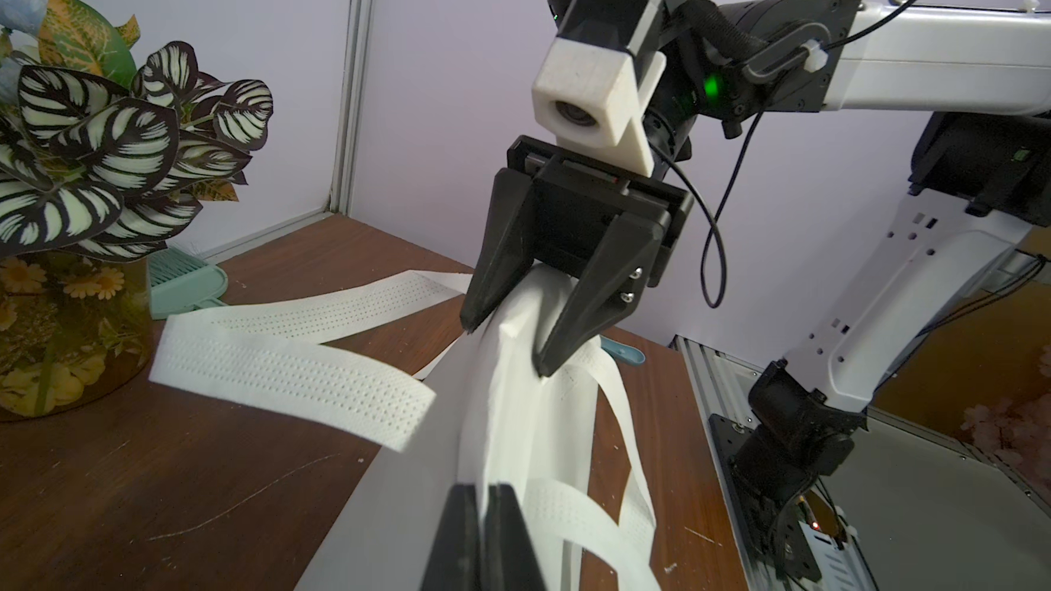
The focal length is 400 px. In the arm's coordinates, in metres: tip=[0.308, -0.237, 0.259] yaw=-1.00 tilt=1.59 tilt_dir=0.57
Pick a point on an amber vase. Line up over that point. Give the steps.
Amber vase: pixel (30, 328)
Where the gripper would land: (484, 493)
Offset right in the image ≈ -0.306 m
Offset up in the image ≈ 0.180 m
Image right, in the arm's axes = (cos(yaw), sin(yaw)) = (cos(-1.00), sin(-1.00)) = (0.540, -0.841)
Image up, in the arm's axes = (-sin(yaw), cos(yaw)) = (0.841, 0.540)
Move = offset right × image right + offset up × image up = -0.306 × (0.540, -0.841) + 0.180 × (0.841, 0.540) = (-0.014, 0.355) m
Goal = tip + move = (0.308, -0.237) + (-0.014, 0.355) = (0.294, 0.118) m
Length of the move = √((-0.014)² + 0.355²) = 0.355 m
Already lined up (within 0.02 m)? 0.355 ≥ 0.02, so no
